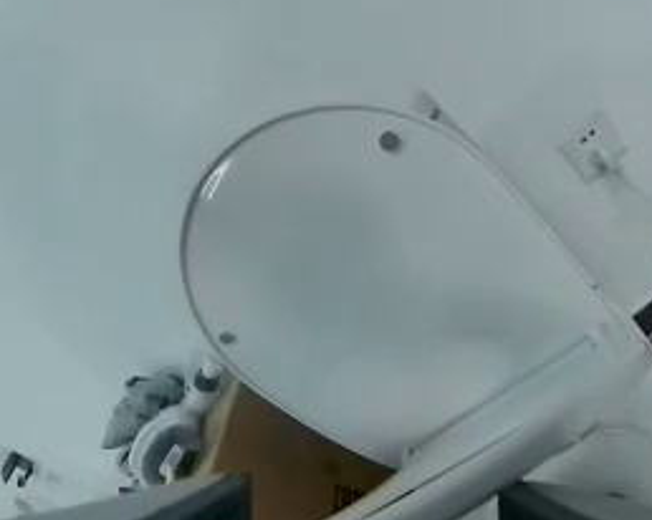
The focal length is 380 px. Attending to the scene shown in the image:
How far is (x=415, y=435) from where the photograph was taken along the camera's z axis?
1.466 feet

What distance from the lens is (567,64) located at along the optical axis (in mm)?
427

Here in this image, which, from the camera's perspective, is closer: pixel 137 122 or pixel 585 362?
pixel 585 362

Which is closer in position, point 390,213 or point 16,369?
point 390,213

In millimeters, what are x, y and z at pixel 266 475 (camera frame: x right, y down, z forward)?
(-86, 293, 473)

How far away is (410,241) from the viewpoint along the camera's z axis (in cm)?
32.5

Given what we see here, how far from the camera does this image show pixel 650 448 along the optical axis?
0.244m

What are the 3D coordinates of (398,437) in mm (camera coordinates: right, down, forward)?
(90, 230, 452)

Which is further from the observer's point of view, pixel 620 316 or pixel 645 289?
pixel 645 289

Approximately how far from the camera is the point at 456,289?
1.111 ft

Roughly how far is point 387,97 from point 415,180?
23.8 cm

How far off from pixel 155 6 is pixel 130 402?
719 mm

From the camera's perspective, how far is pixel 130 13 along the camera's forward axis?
18.02 inches

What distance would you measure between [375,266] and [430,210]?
7.3cm

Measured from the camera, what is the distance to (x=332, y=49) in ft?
1.514

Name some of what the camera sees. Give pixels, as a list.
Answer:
- seat [491,443]

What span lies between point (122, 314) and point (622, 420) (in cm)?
83.3

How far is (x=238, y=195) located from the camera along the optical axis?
339mm
